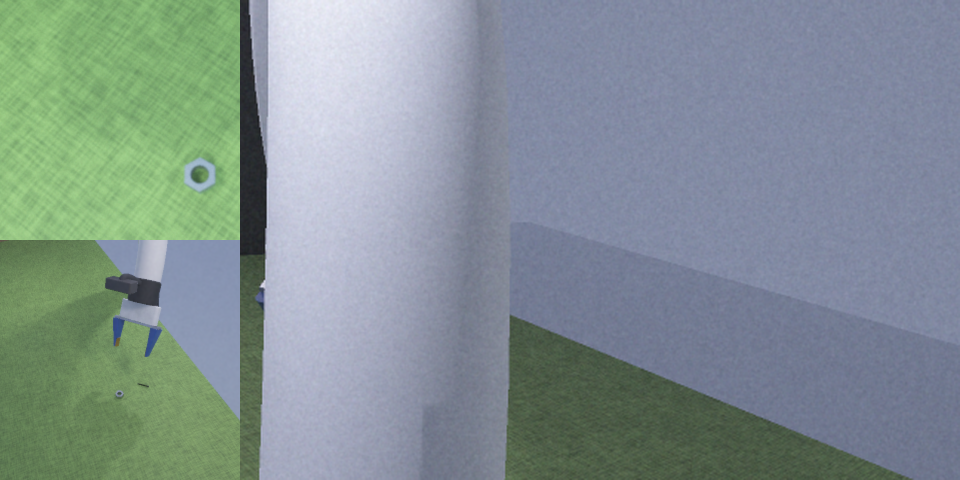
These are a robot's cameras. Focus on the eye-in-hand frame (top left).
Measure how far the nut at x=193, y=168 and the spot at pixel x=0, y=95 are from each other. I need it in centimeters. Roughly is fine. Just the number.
15

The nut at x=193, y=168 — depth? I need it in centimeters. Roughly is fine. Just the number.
27

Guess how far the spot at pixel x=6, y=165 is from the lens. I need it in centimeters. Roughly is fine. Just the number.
32

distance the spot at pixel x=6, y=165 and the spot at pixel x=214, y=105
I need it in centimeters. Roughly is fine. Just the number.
15

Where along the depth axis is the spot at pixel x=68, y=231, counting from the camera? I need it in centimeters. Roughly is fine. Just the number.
29

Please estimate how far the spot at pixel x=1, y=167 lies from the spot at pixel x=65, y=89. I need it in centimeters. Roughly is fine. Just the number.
7

